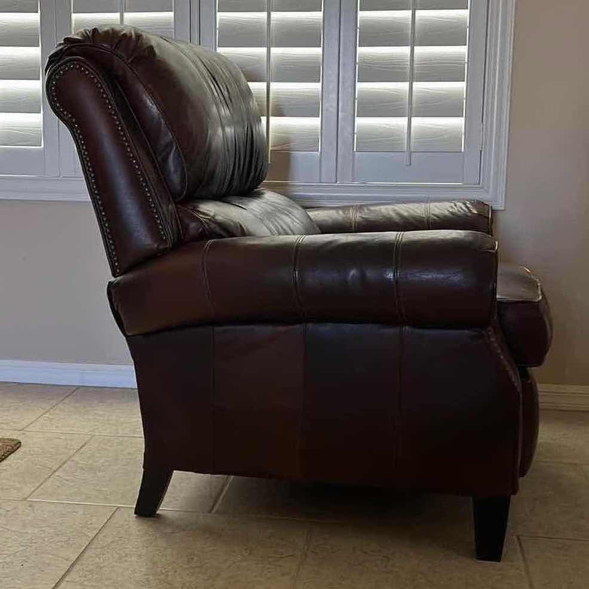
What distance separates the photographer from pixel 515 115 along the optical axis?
8.92 feet

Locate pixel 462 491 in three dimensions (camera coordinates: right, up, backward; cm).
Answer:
(34, -39, -171)

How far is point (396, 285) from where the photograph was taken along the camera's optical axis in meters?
1.60

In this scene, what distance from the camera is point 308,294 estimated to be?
1657 mm

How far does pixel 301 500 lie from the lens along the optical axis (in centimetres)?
201

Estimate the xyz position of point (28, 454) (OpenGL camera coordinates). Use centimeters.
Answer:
(-72, -44, -232)

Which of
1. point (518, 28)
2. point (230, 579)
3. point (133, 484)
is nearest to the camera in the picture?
point (230, 579)

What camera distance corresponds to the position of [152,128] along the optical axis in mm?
1782

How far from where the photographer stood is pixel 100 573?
1661 millimetres

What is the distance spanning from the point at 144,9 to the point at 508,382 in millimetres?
1866

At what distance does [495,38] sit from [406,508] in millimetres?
1526

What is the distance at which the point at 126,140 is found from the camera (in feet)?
5.69

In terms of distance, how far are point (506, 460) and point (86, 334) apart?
1.78 m

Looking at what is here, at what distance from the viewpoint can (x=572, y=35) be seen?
8.72 ft

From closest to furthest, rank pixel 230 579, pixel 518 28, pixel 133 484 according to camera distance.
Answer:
pixel 230 579 → pixel 133 484 → pixel 518 28

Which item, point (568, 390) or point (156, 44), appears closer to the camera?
point (156, 44)

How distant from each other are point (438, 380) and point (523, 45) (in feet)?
4.81

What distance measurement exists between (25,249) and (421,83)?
1.47 metres

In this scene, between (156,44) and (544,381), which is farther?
(544,381)

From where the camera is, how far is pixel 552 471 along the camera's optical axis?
7.32 ft

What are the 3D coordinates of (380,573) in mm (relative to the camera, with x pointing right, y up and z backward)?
(168, -545, -1667)

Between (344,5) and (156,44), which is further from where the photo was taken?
(344,5)

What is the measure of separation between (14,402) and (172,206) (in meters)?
1.32
